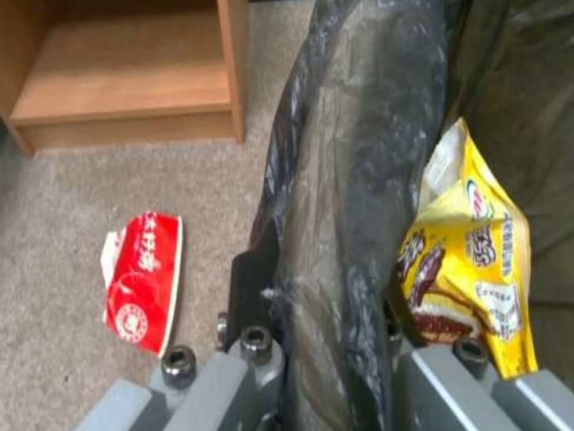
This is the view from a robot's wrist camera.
From the image, the width of the red-and-white wrapper is estimated at 9.9 centimetres.
The picture puts the red-and-white wrapper at a depth of 53.0 centimetres.
